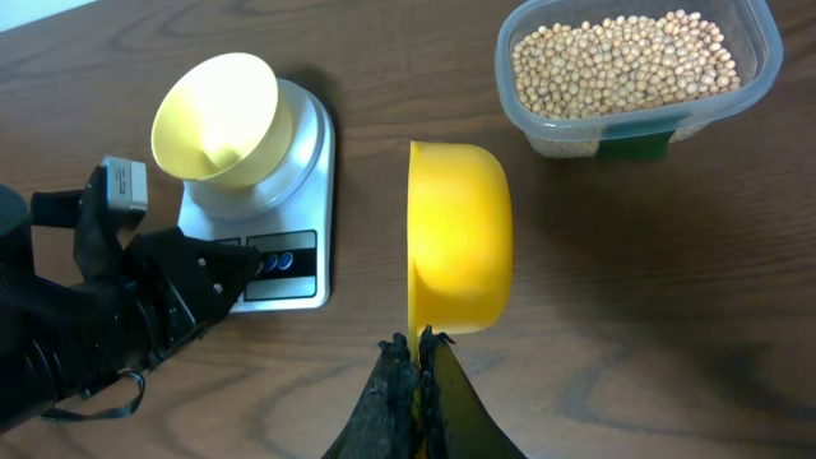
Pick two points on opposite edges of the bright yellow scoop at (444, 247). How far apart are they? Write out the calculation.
Physical size ≈ 2.6 cm
Opposite edges: (408, 247), (511, 247)
Size in pixels = 511 - 408 = 103 px
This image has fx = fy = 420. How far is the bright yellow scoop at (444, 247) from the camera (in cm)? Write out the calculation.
Depth = focal length · physical size / size in pixels = 420 · 2.6 / 103 = 10.6 cm
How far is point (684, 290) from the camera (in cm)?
27.1
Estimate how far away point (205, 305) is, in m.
0.25
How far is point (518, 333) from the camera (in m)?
0.29
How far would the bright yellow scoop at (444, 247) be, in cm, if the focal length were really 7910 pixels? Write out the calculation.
Depth = focal length · physical size / size in pixels = 7910 · 2.6 / 103 = 199.7 cm
